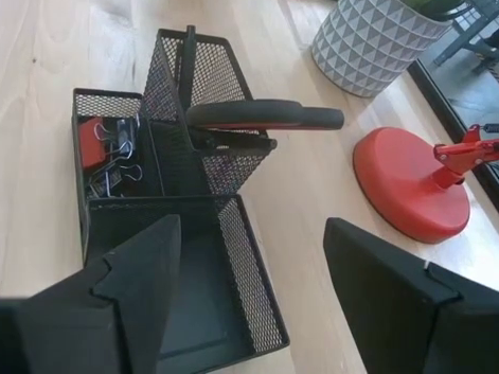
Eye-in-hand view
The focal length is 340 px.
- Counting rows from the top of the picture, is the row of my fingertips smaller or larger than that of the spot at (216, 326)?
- smaller
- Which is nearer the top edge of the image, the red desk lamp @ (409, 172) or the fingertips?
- the red desk lamp @ (409, 172)
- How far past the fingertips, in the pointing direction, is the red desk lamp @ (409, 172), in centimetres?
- 26.7 centimetres
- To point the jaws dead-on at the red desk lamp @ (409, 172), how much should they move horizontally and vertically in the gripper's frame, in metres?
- right by 0.198 metres, down by 0.069 metres
